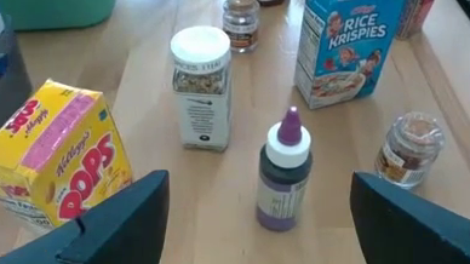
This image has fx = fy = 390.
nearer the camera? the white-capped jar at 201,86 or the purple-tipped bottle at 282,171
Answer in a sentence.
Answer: In the comparison between the white-capped jar at 201,86 and the purple-tipped bottle at 282,171, the closer to the camera is the purple-tipped bottle.
